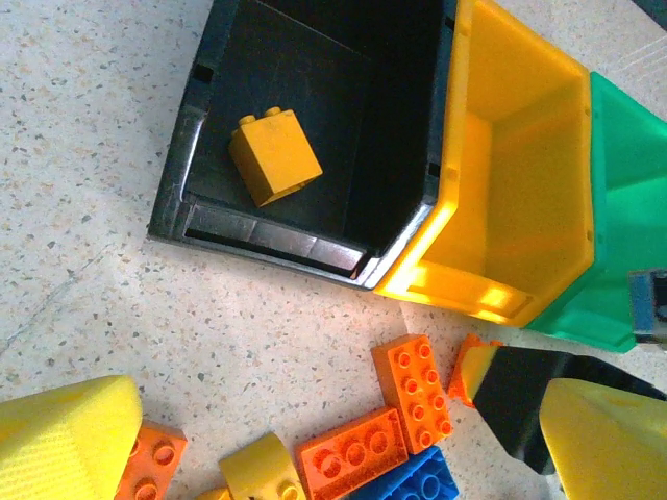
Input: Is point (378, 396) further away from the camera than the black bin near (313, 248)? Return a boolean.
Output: True
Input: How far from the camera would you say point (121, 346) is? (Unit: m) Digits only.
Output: 0.194
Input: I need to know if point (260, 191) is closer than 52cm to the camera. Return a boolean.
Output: True
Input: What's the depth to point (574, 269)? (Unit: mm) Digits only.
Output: 251
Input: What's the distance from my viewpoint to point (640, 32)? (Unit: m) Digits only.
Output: 0.495
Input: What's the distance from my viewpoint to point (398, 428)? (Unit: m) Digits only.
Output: 0.239
